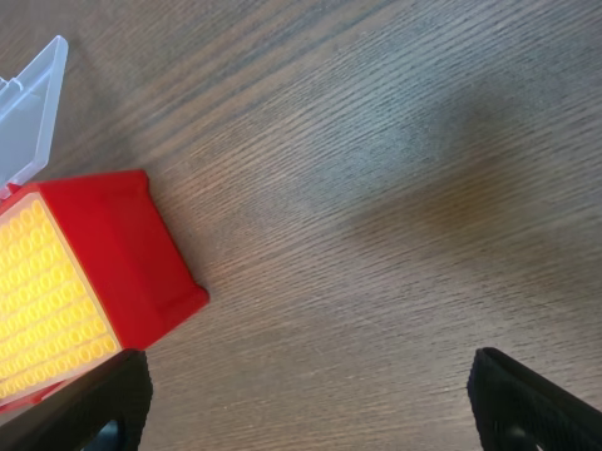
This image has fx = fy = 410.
From the hand's current position, the open red tip box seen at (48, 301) is to the left.
The open red tip box sits 0.185 meters from the camera.
